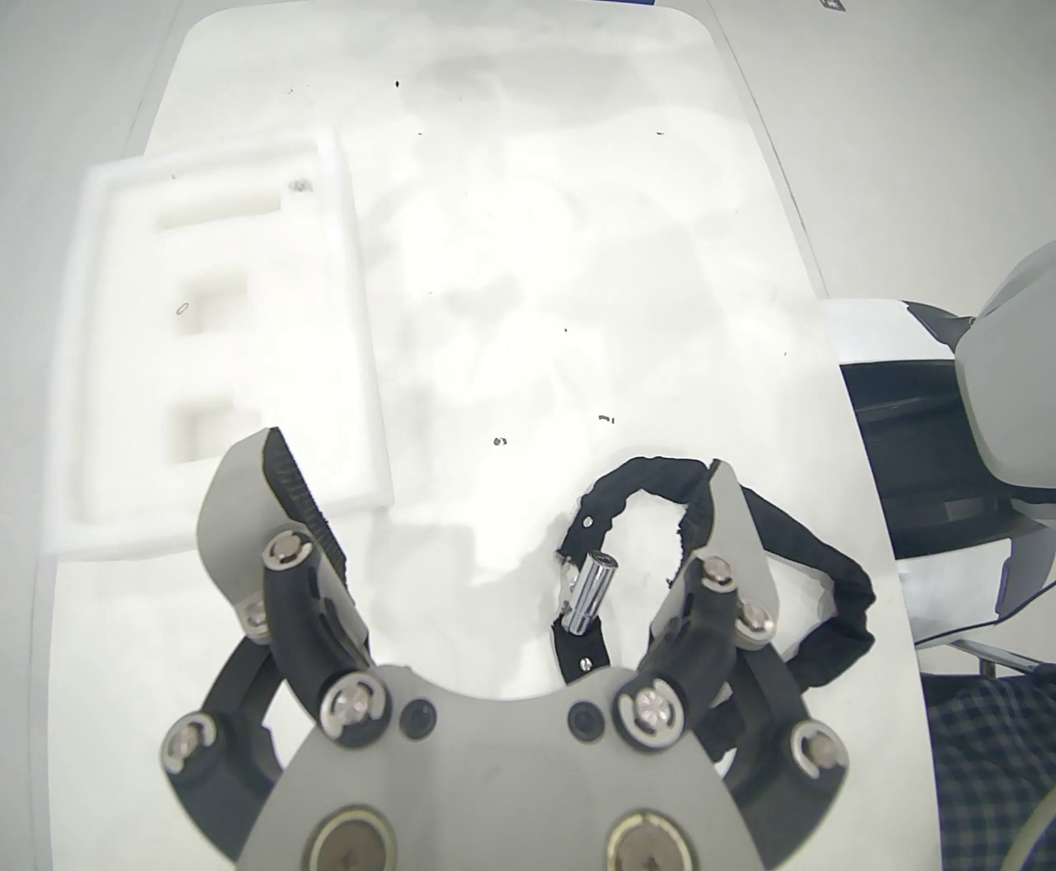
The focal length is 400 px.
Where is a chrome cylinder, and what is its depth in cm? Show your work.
Position in the image: (599, 567)
Edge pixels: (570, 632), (605, 553)
Size in the image = √((605 - 570)² + (632 - 553)²) = 86 px
Physical size ≈ 5.1 cm
Distance = focal length × physical size / size in the image = 400 × 5.1 / 86 = 23.7 cm
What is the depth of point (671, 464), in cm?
26.5
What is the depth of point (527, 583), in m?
0.260
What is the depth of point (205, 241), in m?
0.277
